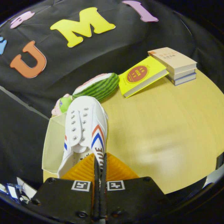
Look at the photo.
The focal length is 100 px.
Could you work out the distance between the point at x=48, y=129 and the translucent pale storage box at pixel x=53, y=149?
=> roughly 4.1 inches
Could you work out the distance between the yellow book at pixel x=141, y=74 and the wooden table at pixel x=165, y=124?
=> roughly 12.0 inches
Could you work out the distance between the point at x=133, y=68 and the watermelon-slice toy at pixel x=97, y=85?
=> roughly 10.2 inches
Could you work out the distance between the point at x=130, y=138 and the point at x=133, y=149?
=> roughly 2.1 inches
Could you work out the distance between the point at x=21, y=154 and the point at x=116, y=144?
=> roughly 32.8 inches
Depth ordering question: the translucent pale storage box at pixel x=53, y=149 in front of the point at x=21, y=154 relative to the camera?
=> yes
